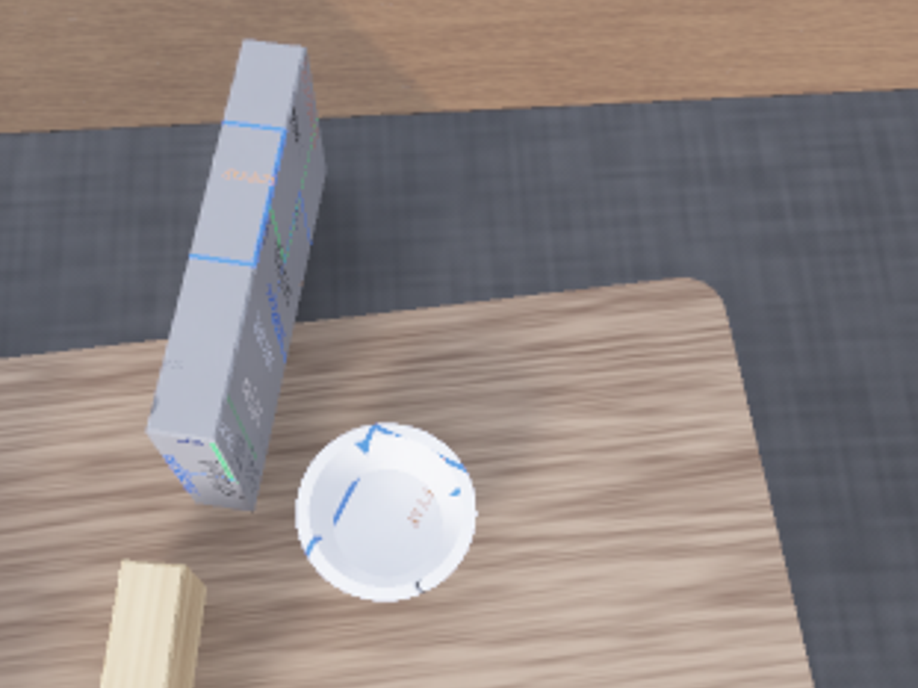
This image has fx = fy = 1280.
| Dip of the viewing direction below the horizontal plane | 69° |
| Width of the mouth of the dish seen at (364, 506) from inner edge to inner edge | 1.7 inches |
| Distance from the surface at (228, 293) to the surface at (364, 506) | 3.4 inches |
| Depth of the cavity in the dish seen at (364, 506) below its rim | 0.6 inches |
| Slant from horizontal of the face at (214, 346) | 0° |
